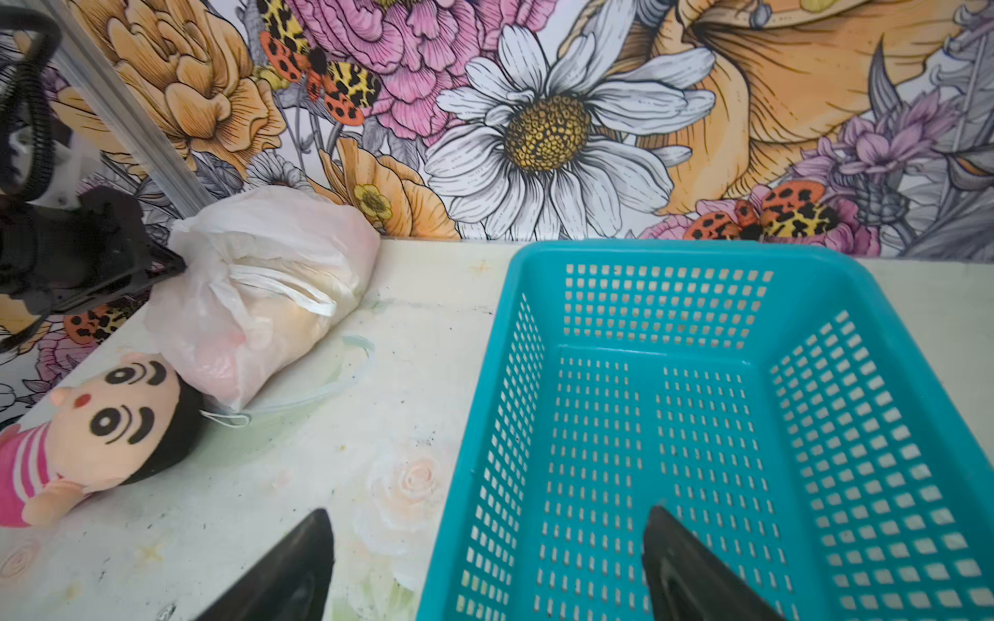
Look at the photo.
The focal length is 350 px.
For alignment with the plastic bag at (259, 301), the direction of travel is left.
The gripper's remaining advance to be level with the plastic bag at (259, 301) is 27.1 centimeters.
